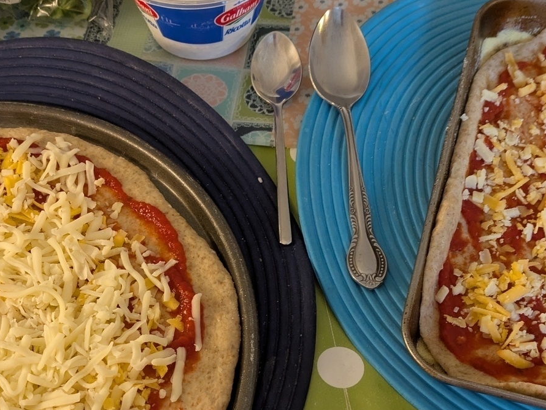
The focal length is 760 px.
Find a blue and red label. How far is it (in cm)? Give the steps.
Pixel: (203, 19)
Endpoints: (151, 22), (257, 15)
Size in pixels = sqrt((257 - 151)^2 + (22 - 15)^2) = 106 px
Actual size: about 7.4 cm
Depth = focal length * actual size / size in pixels = 760 * 7.4 / 106 = 53.1 cm
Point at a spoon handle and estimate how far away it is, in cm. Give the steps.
Pixel: (359, 215)
Endpoints: (344, 107), (370, 288)
Size in pixels = sqrt((370 - 344)^2 + (288 - 107)^2) = 183 px
Actual size: about 11.3 cm
Depth = focal length * actual size / size in pixels = 760 * 11.3 / 183 = 46.9 cm
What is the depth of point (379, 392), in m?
0.45
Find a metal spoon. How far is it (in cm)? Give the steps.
Pixel: (343, 94)
Endpoints: (334, 8), (369, 288)
Size in pixels = sqrt((369 - 334)^2 + (288 - 8)^2) = 282 px
Actual size: about 19.2 cm
Depth = focal length * actual size / size in pixels = 760 * 19.2 / 282 = 51.7 cm
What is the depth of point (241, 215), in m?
0.49
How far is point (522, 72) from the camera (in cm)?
50.7
